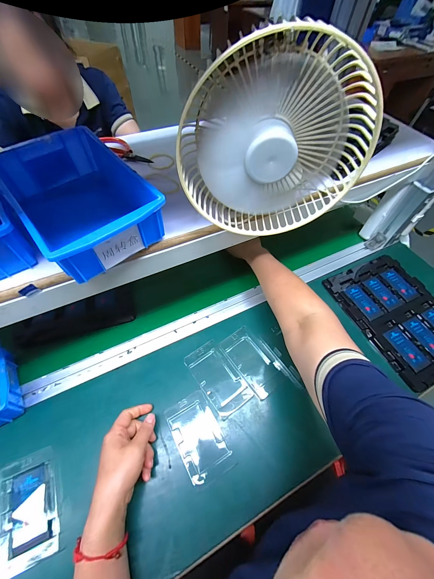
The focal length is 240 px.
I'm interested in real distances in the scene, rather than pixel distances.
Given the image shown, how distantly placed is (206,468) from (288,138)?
1.492 ft

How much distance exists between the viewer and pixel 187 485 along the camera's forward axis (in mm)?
360

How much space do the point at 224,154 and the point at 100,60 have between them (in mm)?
2242

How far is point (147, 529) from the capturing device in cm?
33.4

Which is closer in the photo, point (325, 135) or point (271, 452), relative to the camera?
point (325, 135)

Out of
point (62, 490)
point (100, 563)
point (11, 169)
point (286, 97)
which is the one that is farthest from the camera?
point (62, 490)

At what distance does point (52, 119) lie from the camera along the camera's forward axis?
2.525 ft

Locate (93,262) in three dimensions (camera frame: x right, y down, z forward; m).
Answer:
(-0.135, -0.029, 0.263)

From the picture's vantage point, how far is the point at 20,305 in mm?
295

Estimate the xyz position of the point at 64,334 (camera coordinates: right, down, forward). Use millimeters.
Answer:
(-307, 90, 485)

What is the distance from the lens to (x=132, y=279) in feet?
1.128

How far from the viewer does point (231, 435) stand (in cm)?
39.9

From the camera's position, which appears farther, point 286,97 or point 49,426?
point 49,426

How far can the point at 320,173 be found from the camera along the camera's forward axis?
30.6 centimetres

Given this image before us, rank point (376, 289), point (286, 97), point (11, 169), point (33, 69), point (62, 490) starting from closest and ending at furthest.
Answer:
point (286, 97) < point (11, 169) < point (62, 490) < point (376, 289) < point (33, 69)

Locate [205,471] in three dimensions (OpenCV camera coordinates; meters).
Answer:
(-0.018, 0.279, 0.370)

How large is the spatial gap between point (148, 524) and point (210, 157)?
48.6 centimetres

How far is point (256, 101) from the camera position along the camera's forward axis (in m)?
0.239

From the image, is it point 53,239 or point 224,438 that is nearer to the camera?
point 53,239

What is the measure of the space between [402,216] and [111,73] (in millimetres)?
2250

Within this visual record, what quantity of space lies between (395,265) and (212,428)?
0.575 meters

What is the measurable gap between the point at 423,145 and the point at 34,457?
907mm

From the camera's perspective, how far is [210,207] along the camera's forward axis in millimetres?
324
